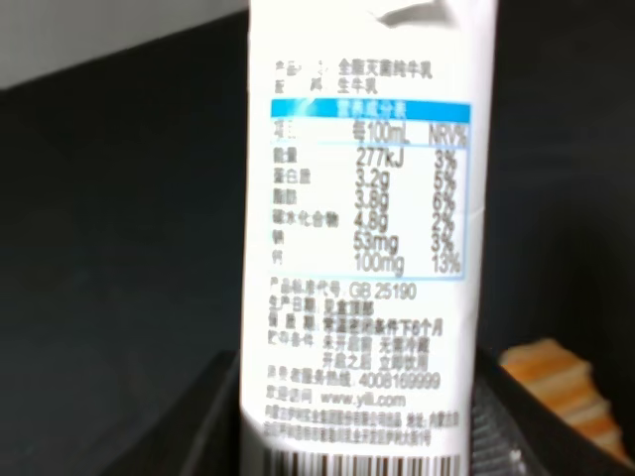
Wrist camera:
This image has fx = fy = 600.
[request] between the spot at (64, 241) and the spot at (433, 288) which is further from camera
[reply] spot at (64, 241)
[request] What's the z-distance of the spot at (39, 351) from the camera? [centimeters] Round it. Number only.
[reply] 38
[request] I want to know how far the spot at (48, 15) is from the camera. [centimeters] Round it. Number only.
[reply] 40
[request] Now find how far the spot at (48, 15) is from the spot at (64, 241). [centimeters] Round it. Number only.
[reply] 15
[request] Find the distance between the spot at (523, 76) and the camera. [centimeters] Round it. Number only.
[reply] 39
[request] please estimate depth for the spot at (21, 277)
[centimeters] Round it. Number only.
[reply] 39
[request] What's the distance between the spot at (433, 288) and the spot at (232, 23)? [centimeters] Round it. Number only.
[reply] 37
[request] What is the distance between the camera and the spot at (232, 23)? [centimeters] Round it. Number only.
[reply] 41
